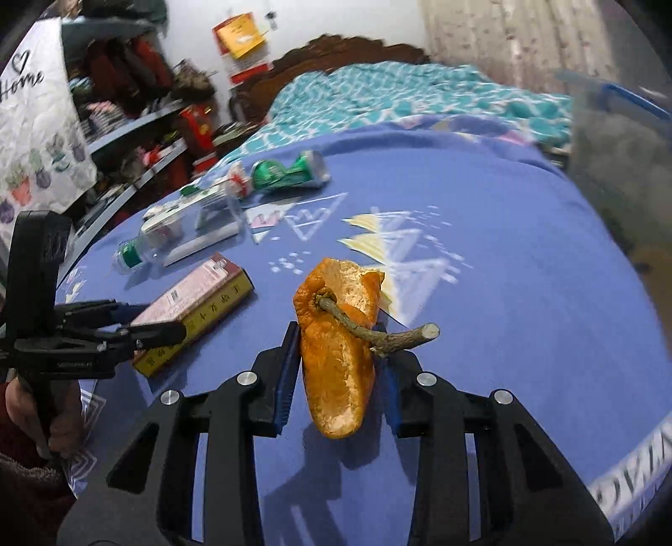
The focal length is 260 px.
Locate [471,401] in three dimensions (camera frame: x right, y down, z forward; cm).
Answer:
(4.3, 4.1, 6.6)

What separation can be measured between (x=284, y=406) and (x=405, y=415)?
3.7 centimetres

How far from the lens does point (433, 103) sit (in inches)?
28.02

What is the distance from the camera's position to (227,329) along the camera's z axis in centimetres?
18.9

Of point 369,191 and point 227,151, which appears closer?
point 369,191

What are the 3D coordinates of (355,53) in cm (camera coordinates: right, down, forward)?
(16.3, -183.1, 161.6)

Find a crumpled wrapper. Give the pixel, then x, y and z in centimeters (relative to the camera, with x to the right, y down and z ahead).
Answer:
[237, 179], at (-14.8, -13.6, 35.3)

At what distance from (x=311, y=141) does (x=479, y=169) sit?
356 mm

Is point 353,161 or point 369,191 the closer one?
point 369,191

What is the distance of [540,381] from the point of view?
0.10 meters

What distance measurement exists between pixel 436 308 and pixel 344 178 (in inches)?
10.06

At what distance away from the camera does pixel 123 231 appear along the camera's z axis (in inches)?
19.19

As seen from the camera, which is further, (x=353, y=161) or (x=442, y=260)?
(x=353, y=161)

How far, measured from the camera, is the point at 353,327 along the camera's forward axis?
9.9 centimetres

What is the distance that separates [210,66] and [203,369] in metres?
2.58

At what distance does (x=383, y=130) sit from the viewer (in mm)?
490

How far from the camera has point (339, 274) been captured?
125 millimetres

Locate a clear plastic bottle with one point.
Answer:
(181, 227)

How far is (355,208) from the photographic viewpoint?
0.926ft

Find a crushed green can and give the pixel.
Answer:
[290, 172]

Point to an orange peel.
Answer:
(336, 348)
